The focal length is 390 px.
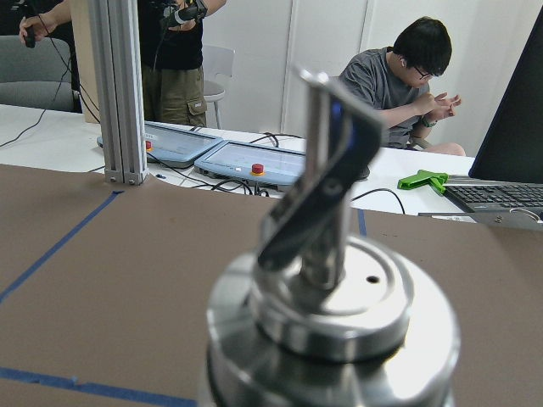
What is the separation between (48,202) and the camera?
1.969 ft

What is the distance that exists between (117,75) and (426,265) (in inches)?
20.40

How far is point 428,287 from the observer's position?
16.9cm

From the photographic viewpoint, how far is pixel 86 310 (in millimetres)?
407

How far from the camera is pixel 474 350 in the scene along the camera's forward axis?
0.40 metres

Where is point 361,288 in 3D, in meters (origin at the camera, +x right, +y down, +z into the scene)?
(0.034, 0.033, 0.151)

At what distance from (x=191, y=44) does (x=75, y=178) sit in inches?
42.91

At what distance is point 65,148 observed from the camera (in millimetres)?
1077

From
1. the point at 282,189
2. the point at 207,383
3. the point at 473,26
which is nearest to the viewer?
the point at 207,383

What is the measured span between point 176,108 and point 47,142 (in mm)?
635

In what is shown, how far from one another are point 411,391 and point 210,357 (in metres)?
0.07

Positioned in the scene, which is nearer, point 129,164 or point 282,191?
point 129,164

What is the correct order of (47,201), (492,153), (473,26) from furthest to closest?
(473,26) → (492,153) → (47,201)

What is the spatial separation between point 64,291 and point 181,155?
0.62 m

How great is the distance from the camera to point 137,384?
0.34 metres

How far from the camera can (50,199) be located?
1.997 ft

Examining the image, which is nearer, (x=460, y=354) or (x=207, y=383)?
(x=207, y=383)

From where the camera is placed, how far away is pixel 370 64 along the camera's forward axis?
5.327ft

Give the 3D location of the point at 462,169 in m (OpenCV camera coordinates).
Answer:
(0.565, -0.098, 1.165)

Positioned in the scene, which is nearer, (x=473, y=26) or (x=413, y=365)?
(x=413, y=365)

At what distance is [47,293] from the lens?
42.3 centimetres

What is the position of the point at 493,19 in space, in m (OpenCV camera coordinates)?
(1.222, -1.010, 2.161)

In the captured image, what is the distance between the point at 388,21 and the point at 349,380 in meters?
2.42
